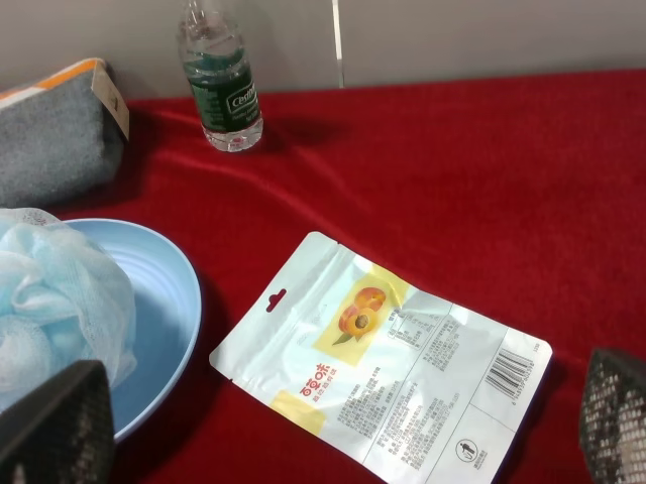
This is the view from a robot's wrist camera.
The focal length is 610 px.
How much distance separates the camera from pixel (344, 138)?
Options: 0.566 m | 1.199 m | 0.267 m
0.566 m
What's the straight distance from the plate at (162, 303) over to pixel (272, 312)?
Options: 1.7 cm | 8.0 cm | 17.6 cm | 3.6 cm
8.0 cm
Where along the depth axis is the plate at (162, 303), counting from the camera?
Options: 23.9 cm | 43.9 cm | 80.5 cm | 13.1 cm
43.9 cm
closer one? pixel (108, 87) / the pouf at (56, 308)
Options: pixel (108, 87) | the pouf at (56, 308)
the pouf at (56, 308)
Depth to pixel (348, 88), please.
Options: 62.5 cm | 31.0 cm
62.5 cm
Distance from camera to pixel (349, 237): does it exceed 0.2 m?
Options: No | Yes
Yes
